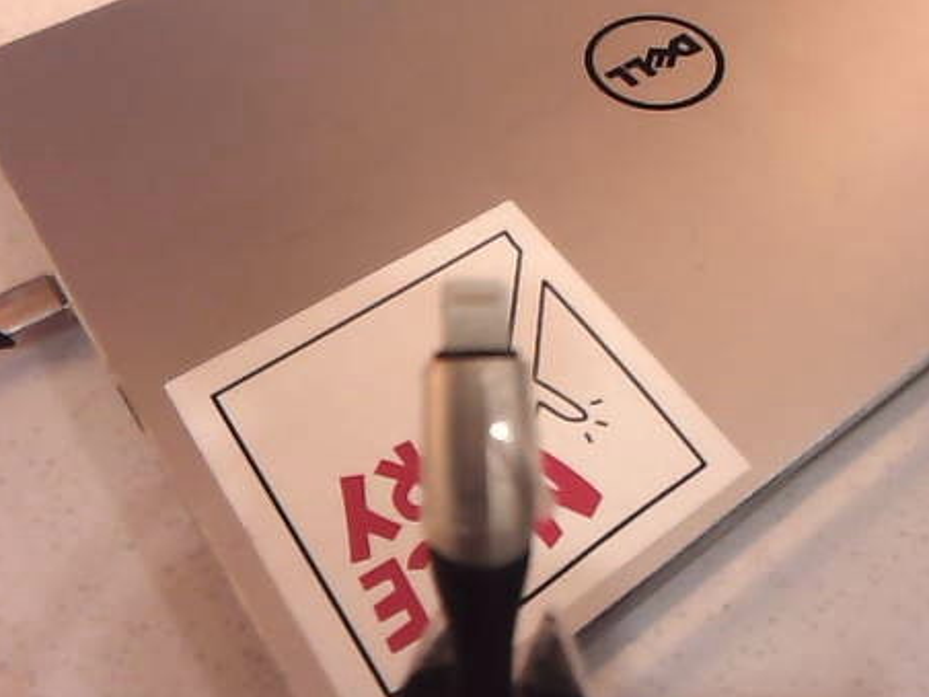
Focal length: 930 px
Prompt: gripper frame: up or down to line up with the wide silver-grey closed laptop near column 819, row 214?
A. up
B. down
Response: B. down

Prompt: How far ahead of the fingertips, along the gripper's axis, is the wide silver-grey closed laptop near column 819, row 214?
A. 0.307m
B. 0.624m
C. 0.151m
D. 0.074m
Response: C. 0.151m

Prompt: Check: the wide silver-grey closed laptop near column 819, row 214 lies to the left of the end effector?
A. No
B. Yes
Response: A. No

